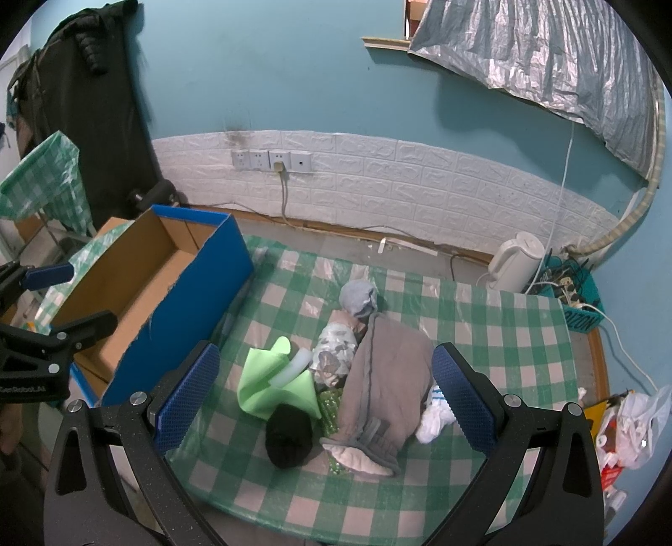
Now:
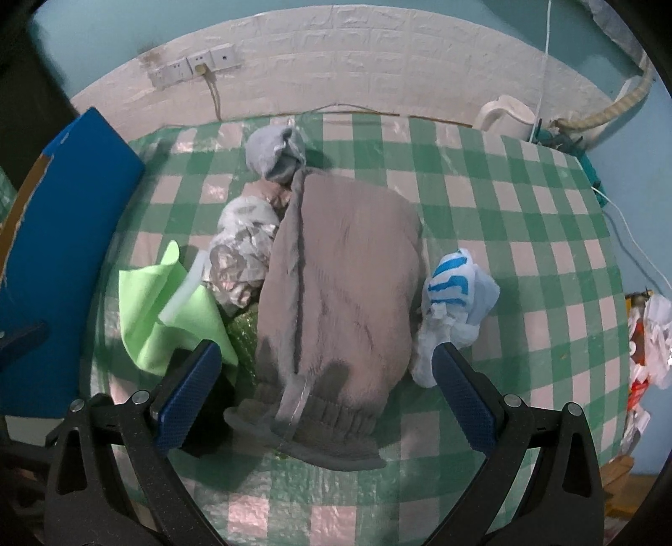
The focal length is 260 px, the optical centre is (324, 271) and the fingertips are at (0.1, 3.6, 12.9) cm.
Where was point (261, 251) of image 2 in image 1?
[347, 359]
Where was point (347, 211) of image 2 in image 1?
[397, 344]
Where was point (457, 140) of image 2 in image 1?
[469, 297]
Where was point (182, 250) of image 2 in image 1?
[286, 343]
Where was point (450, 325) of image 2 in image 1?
[440, 410]
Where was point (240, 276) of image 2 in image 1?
[335, 371]
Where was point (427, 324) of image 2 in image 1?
[428, 409]
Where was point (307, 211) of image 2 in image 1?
[375, 341]
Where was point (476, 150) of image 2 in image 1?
[480, 304]
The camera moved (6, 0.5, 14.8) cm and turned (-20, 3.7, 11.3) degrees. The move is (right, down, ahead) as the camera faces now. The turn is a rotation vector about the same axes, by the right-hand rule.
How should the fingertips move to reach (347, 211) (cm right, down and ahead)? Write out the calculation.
Match in image 1: (397, 344)
Lens distortion: too large to triangulate
Estimated depth: about 18.5 cm
Right of the camera = (x - centre x) * depth / focal length = (347 - 324) * 18.5 / 260 = 1.6 cm
Down from the camera = (y - centre y) * depth / focal length = (211 - 271) * 18.5 / 260 = -4.3 cm
Offset = (right, down, depth) - fingertips = (1.6, -4.3, 18.5) - (0.1, 3.6, 12.9) = (1.5, -7.9, 5.6) cm
Between the fingers? no
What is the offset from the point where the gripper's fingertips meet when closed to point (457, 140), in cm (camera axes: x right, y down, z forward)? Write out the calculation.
Match in image 1: (469, 297)
Lens distortion: too large to triangulate
Estimated depth: about 22.6 cm
Right of the camera: about 14.2 cm
Down from the camera: about -14.1 cm
Offset = (right, down, depth) - fingertips = (14.2, -14.1, 22.6) - (0.1, 3.6, 12.9) = (14.1, -17.7, 9.7) cm
Between the fingers? no
